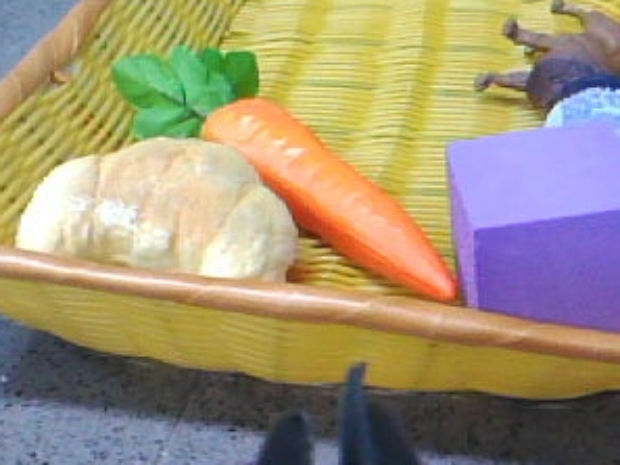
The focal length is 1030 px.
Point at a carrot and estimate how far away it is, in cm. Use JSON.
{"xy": [332, 197], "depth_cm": 39.7}
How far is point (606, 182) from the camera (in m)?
0.335
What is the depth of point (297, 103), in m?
0.516
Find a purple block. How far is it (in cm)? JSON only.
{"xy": [556, 230], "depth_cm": 32.4}
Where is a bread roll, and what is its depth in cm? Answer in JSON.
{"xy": [159, 207], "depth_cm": 35.6}
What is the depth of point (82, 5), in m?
0.481
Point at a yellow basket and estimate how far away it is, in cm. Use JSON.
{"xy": [343, 326], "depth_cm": 30.5}
